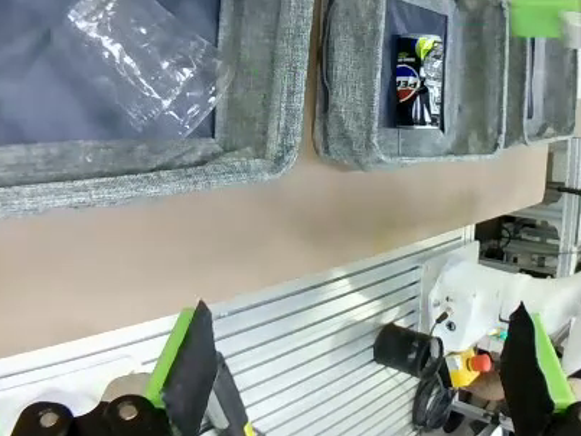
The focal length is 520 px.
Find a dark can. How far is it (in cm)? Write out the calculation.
Pixel: (421, 54)
Edge pixels: (419, 35), (419, 127)
Size in the image = 127 - 35 = 92 px
Real size ≈ 10.6 cm
Distance = focal length × real size / size in the image = 520 × 10.6 / 92 = 59.9 cm
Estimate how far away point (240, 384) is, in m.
0.69
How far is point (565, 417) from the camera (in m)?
0.09
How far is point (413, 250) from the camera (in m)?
0.96
